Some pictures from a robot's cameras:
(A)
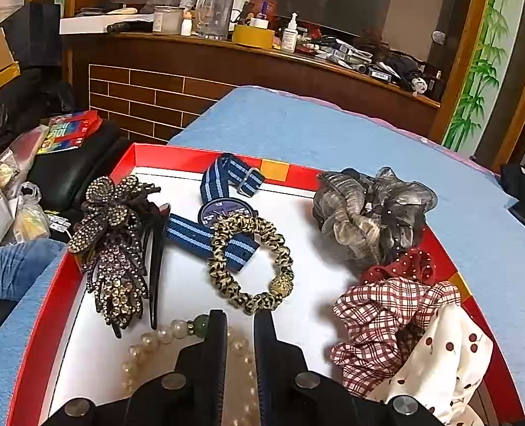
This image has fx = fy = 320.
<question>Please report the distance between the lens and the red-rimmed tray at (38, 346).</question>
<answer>About 101 mm</answer>
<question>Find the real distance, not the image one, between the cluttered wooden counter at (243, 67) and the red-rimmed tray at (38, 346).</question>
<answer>About 794 mm</answer>
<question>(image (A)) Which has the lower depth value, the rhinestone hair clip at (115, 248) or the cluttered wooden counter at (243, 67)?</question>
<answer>The rhinestone hair clip</answer>
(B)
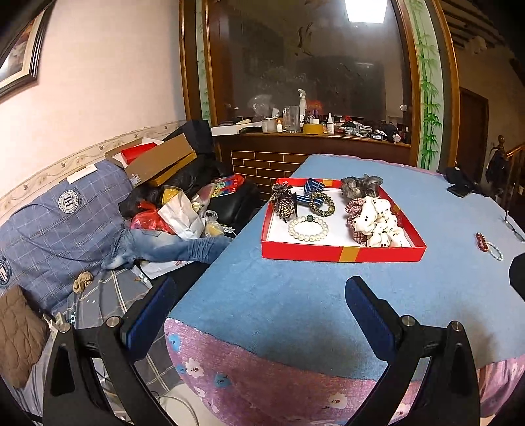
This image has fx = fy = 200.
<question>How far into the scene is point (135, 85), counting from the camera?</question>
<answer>About 1017 mm</answer>
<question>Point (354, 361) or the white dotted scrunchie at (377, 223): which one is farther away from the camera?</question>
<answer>The white dotted scrunchie at (377, 223)</answer>
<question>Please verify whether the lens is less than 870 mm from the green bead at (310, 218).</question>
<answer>Yes</answer>
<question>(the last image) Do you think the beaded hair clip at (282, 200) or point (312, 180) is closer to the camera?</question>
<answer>The beaded hair clip at (282, 200)</answer>
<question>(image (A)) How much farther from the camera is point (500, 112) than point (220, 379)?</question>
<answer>About 704 mm</answer>
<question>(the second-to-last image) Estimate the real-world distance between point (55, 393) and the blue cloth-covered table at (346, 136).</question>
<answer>About 502 mm</answer>
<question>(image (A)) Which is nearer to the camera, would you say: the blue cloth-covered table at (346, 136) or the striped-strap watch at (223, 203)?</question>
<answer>The striped-strap watch</answer>
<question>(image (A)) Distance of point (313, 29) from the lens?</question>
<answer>About 823 mm</answer>
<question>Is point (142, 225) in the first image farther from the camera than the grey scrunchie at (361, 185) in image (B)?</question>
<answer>No</answer>
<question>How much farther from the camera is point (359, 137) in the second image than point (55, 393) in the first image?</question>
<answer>755 mm</answer>
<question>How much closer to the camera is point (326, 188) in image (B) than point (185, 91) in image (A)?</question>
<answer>342 mm</answer>
